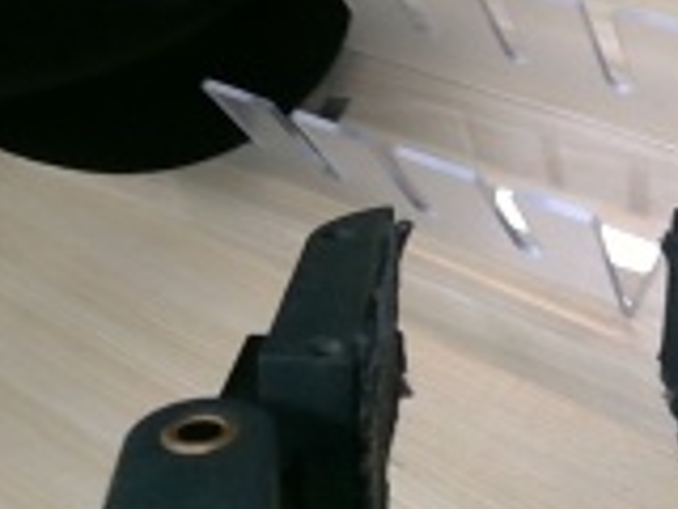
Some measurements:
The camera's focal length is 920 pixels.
Question: Locate a rack and estimate the distance from the camera (millimetres).
Answer: (506, 116), 334 mm

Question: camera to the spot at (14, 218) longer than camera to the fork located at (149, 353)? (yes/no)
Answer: No fork visible.

